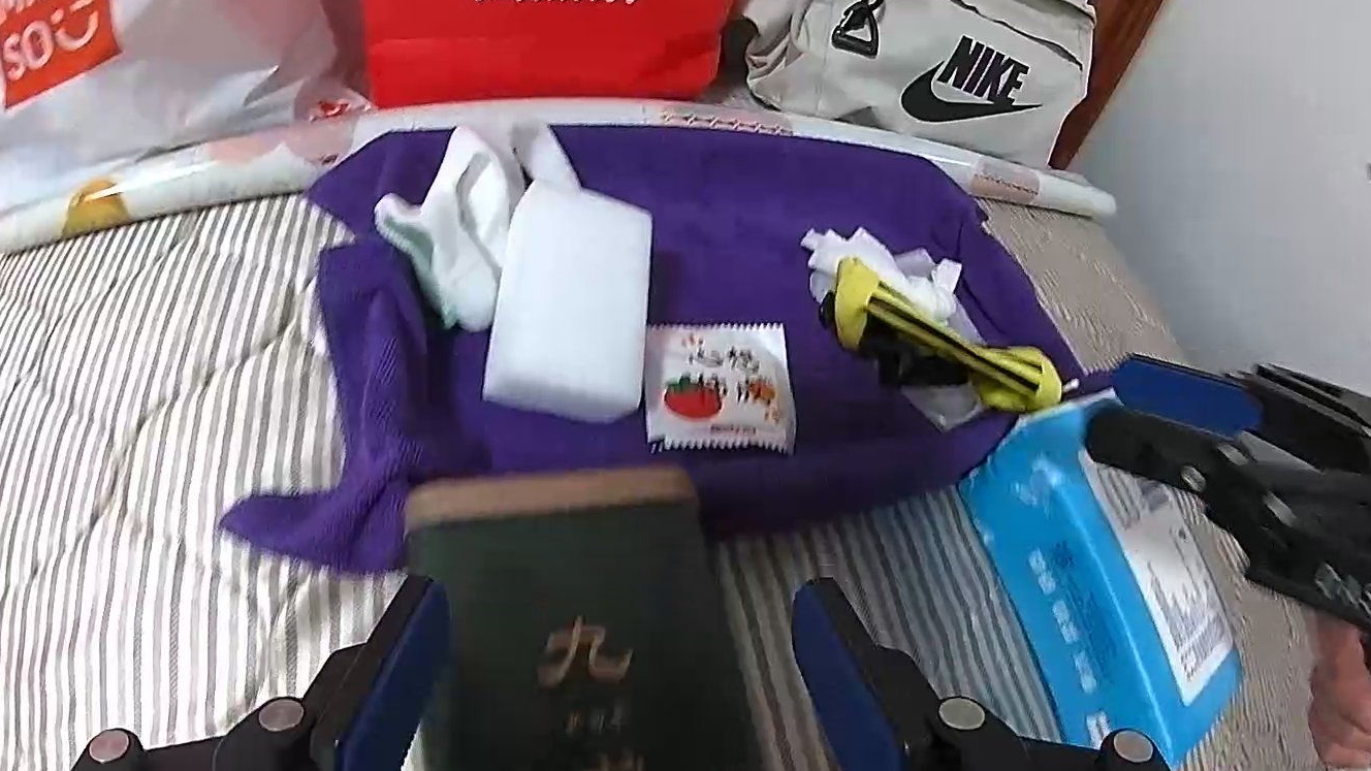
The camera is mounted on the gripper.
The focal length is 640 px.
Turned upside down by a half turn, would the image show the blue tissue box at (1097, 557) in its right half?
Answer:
no
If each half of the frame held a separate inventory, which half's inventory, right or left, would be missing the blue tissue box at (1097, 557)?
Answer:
left
